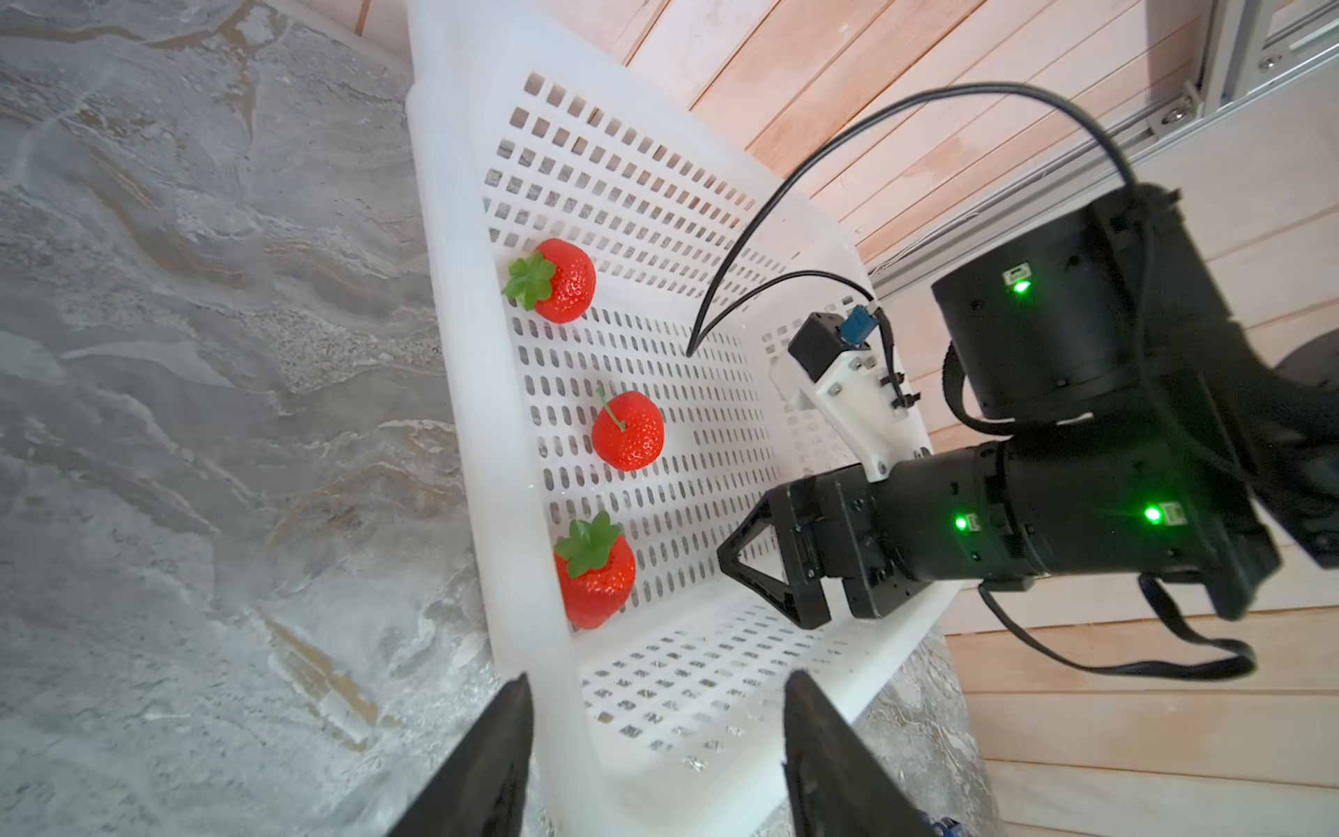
Operator: Tell me how far into the scene the white perforated basket sits, measured from the camera.
Robot: 20 centimetres
Operator: Tell me if the red strawberry at 630,425 would slide into a 2 centimetres opening without touching the sides. Yes or no?
Robot: No
Operator: What's the distance from my viewpoint to the red strawberry at 630,425?
Robot: 24 centimetres
